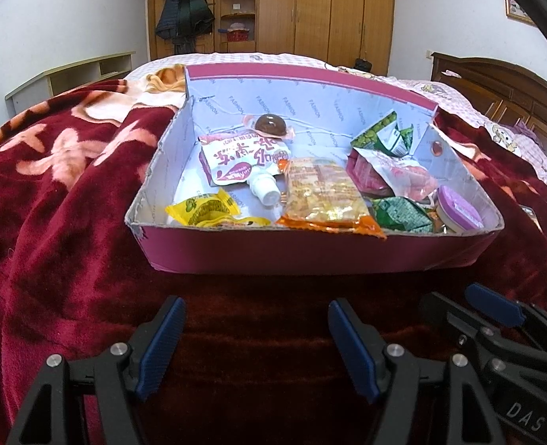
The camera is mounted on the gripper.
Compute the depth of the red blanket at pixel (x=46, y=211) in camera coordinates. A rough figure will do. Close to 6 inches.
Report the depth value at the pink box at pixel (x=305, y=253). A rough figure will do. Approximately 5 inches.
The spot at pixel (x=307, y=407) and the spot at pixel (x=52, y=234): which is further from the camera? Probably the spot at pixel (x=52, y=234).
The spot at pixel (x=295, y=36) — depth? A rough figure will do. Its depth is about 83 inches.
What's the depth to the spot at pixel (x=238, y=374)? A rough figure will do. I'd say 3 inches.
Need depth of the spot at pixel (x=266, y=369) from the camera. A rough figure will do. 4 inches.
